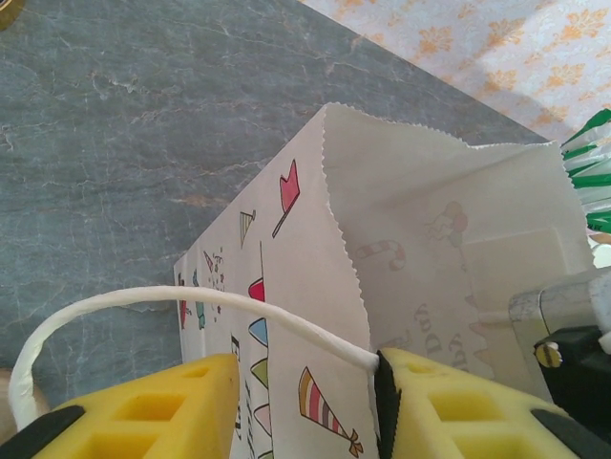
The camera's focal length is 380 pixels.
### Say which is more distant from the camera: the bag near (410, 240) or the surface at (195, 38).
surface at (195, 38)

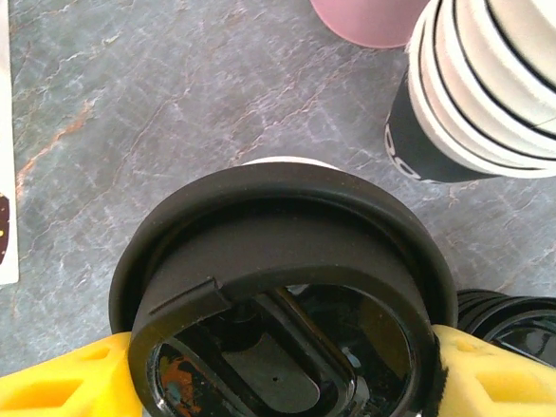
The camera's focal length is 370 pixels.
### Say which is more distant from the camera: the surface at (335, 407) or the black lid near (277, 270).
surface at (335, 407)

